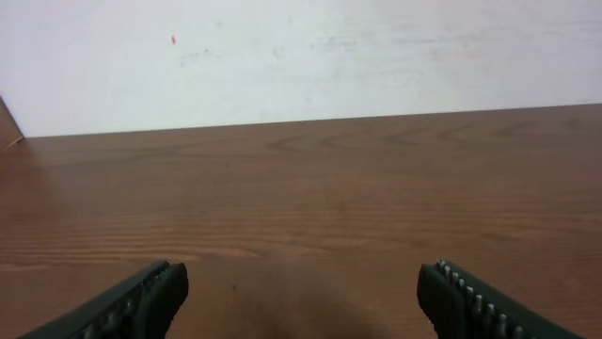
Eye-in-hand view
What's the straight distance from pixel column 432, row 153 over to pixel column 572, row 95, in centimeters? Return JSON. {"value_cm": 36.2}
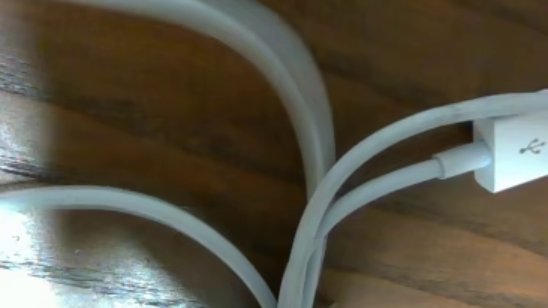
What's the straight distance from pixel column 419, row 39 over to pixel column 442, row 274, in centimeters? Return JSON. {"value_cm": 4.6}
